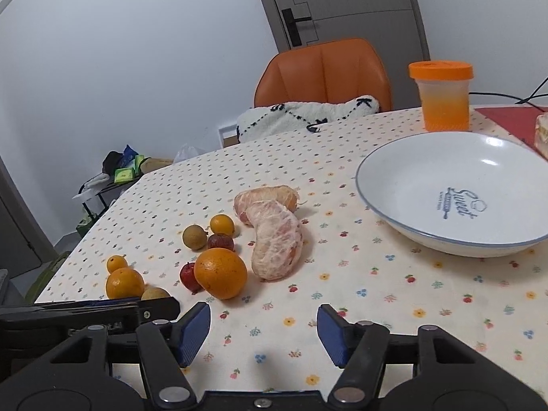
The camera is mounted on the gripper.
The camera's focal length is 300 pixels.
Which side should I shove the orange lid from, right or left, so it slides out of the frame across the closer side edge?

Left.

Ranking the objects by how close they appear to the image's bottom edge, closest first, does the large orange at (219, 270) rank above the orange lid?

Yes.

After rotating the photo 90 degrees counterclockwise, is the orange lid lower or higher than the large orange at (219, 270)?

Higher.

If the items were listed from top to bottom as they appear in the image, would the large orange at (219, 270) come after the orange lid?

Yes.

